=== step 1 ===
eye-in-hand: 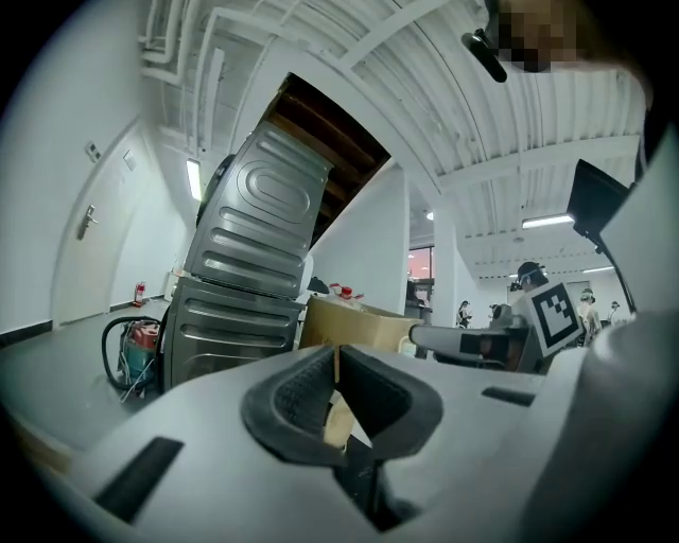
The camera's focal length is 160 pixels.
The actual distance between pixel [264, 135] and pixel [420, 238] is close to 4.39 m.
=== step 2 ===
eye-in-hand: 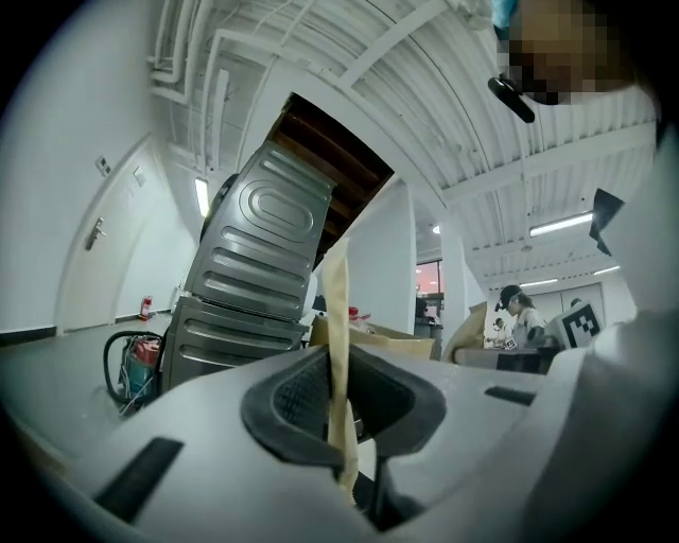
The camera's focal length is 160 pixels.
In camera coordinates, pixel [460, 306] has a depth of 1.53 m.
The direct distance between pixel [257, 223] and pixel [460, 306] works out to 2.03 m.
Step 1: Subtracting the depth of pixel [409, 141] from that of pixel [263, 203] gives -0.57 m.
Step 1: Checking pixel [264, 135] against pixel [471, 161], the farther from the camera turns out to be pixel [471, 161].
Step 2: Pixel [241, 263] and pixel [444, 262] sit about 2.16 m from each other.
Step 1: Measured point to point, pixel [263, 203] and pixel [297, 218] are 0.16 m apart.
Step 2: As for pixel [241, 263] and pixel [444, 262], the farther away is pixel [444, 262].
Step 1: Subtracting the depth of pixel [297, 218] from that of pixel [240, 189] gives -0.16 m.
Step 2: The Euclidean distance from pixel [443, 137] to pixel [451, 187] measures 0.71 m.
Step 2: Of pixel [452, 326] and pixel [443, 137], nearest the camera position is pixel [443, 137].
